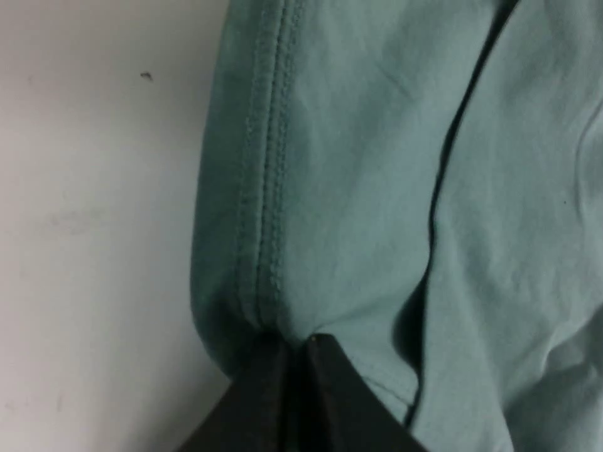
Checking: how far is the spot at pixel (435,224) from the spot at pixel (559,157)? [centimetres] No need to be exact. 6 cm
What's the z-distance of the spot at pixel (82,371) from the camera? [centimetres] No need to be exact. 18 cm
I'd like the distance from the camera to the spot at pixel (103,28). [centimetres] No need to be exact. 17 cm
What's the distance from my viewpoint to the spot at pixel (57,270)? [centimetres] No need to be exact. 17 cm
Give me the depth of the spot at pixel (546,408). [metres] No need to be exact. 0.24 m
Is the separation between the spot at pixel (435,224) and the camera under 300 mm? yep
